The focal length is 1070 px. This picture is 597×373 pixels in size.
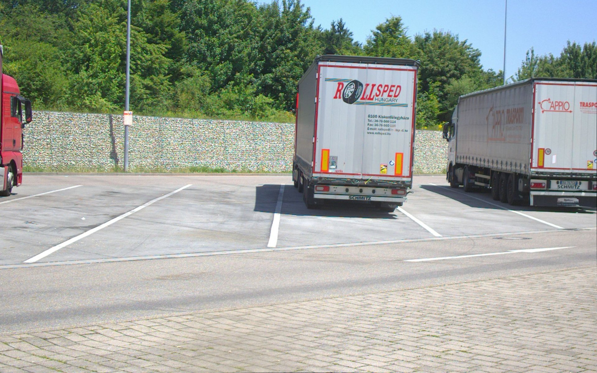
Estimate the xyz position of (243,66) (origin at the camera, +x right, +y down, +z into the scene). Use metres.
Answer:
(-2.85, -6.20, 57.47)

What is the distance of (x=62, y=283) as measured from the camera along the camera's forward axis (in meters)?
12.9

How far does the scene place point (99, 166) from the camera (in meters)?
47.3

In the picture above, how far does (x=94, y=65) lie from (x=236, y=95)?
8.16m

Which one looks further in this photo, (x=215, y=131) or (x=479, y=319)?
(x=215, y=131)

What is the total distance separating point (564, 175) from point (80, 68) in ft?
90.8

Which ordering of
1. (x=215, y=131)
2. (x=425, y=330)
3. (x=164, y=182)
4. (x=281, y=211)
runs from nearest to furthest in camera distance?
(x=425, y=330), (x=281, y=211), (x=164, y=182), (x=215, y=131)

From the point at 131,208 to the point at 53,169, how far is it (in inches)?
755

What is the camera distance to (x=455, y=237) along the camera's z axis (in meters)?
22.3

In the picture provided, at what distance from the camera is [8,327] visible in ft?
30.4

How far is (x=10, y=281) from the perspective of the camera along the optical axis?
511 inches

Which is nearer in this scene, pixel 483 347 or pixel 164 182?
pixel 483 347

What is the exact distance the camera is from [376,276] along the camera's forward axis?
14.0m

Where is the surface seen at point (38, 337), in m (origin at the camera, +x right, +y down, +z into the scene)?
(-1.95, 1.16, 8.06)

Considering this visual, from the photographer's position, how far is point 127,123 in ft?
160

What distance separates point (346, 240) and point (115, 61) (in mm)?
32362

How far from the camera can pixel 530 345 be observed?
8460 millimetres

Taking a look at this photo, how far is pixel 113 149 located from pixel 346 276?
35.4m

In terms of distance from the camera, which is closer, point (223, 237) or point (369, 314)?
point (369, 314)

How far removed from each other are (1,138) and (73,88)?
2232 cm

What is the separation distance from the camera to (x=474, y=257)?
1730 centimetres

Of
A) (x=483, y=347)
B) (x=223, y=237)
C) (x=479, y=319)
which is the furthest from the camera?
(x=223, y=237)

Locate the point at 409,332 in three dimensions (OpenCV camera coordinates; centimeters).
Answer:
(94, 123, 881)
